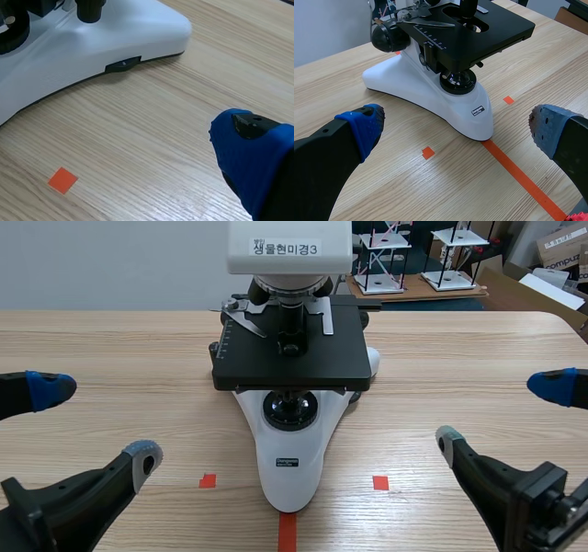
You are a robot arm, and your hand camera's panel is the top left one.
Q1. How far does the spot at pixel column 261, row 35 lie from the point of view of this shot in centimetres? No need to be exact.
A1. 47 cm.

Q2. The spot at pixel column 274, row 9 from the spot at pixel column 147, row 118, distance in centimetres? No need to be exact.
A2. 27 cm.

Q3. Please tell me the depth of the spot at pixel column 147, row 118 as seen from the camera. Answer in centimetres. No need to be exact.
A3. 36 cm.

